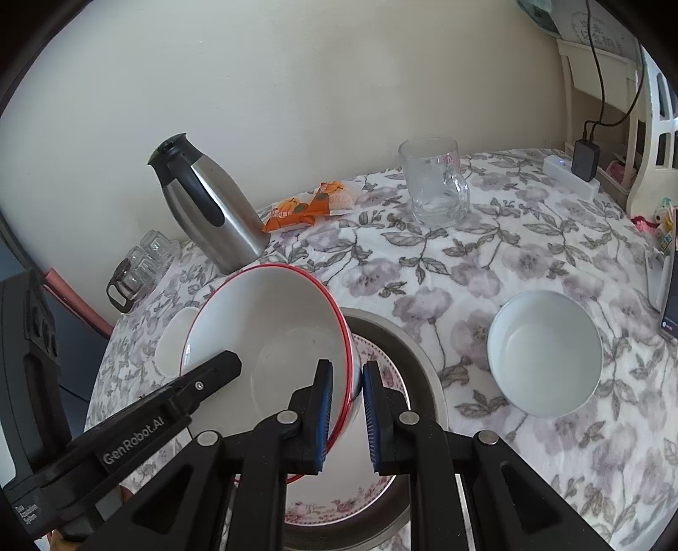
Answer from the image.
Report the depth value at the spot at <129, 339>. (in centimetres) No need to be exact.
50 cm
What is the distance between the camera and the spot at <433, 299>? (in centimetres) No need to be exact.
28 cm
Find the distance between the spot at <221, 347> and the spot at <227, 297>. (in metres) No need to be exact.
0.03 m
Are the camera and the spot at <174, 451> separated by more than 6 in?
yes
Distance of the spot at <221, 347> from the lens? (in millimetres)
157 mm
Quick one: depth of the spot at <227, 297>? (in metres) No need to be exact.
0.15 m
